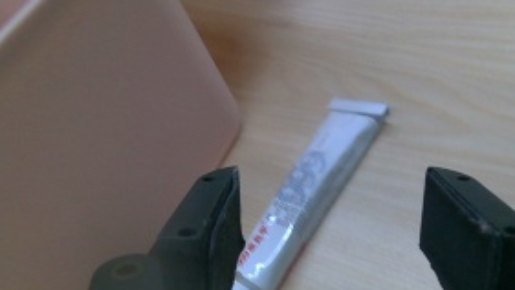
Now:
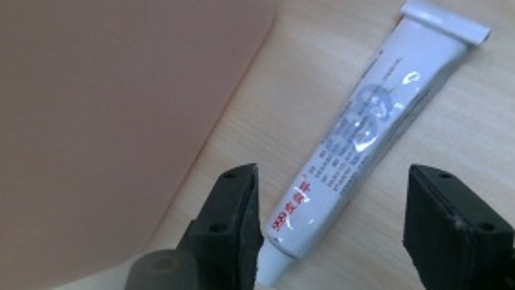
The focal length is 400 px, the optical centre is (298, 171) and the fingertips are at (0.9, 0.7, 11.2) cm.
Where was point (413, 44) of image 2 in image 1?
[336, 123]
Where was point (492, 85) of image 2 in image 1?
[403, 146]
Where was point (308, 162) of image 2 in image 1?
[265, 211]
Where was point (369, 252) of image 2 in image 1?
out of view
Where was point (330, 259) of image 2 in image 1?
out of view
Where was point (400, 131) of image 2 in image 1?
[338, 184]
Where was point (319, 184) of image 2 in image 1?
[275, 226]
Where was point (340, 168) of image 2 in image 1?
[291, 210]
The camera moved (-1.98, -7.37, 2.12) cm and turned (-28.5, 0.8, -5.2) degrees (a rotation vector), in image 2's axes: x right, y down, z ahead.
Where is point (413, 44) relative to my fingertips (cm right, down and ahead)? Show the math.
Match in image 1: (336, 123)
Lens distortion: small
With the camera's turn undone = (336, 123) rotated by (28.5, -0.8, 5.2) degrees = (353, -107)
Shift in y = -107 - 44 = -151 px
Pixels from centre = -107 - 171 = -278 px
Depth = (focal length · move down - pixels from centre · move ahead) / shift = (400 · (-7.37) - (-278) · 2.12) / (-151) = (-2948 - (-589.36)) / (-151) = -2358.64 / (-151) = 15.6 cm
Right of the camera = (x - centre x) · depth / focal length = (413 - 298) · 15.6 / 400 = 4.5 cm
Down from the camera = (y - centre y) · depth / focal length = (44 - 171) · 15.6 / 400 = -5.0 cm
From the fingertips = (right, down, depth) - fingertips = (4.5, -5.0, 15.6) - (0.9, 0.7, 11.2) = (3.6, -5.7, 4.4) cm
Is that point where the fingertips would close? no
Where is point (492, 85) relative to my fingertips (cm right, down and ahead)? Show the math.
Match in image 1: (403, 146)
Lens distortion: small
With the camera's turn undone = (403, 146) rotated by (28.5, -0.8, 5.2) degrees = (427, -67)
Shift in y = -67 - 85 = -152 px
Pixels from centre = -67 - 171 = -238 px
Depth = (focal length · move down - pixels from centre · move ahead) / shift = (400 · (-7.37) - (-238) · 2.12) / (-152) = (-2948 - (-504.56)) / (-152) = -2443.44 / (-152) = 16.1 cm
Right of the camera = (x - centre x) · depth / focal length = (492 - 298) · 16.1 / 400 = 7.8 cm
Down from the camera = (y - centre y) · depth / focal length = (85 - 171) · 16.1 / 400 = -3.5 cm
From the fingertips = (right, down, depth) - fingertips = (7.8, -3.5, 16.1) - (0.9, 0.7, 11.2) = (6.9, -4.2, 4.9) cm
Is that point where the fingertips would close? no
